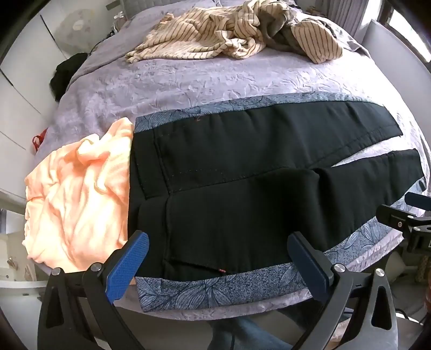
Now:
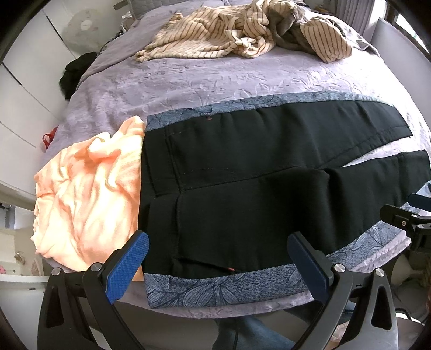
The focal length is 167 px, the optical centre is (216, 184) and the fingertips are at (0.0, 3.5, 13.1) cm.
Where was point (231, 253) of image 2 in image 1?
[223, 254]
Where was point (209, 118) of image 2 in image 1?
[198, 120]
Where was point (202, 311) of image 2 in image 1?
[195, 313]
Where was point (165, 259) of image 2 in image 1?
[159, 261]
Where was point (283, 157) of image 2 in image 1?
[273, 158]
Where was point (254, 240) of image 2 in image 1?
[245, 241]
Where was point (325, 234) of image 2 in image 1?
[316, 234]
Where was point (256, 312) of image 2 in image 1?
[249, 312]
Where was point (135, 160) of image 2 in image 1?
[124, 162]
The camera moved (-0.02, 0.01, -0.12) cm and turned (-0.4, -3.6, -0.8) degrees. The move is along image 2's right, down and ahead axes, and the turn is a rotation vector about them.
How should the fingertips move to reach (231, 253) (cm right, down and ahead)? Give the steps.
Match in image 1: (223, 254)
Lens distortion: small
With the camera's turn undone = (223, 254) rotated by (0.4, 3.6, 0.8) degrees = (233, 253)
Shift in x = 233 - 231 = 2 px, too small to triangulate
Depth by eye ~ 23.3 cm
Right of the camera ~ 2.2 cm
Down from the camera ~ 10.2 cm
From the fingertips = (right, down, depth) - fingertips = (2.2, 10.2, 23.3) - (0.0, 3.5, 13.1) = (2.2, 6.7, 10.2) cm
If I closed now, would that point be between the fingertips? no
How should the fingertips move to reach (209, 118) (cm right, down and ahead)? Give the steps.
Match in image 1: (198, 120)
Lens distortion: small
With the camera's turn undone = (198, 120) rotated by (0.4, 3.6, 0.8) degrees = (209, 119)
Shift in y = 119 - 118 = 1 px, too small to triangulate
Depth by eye ~ 31.5 cm
Right of the camera ~ -1.4 cm
Down from the camera ~ -13.1 cm
From the fingertips = (right, down, depth) - fingertips = (-1.4, -13.1, 31.5) - (0.0, 3.5, 13.1) = (-1.4, -16.6, 18.4) cm
If I closed now, would that point be between the fingertips? no
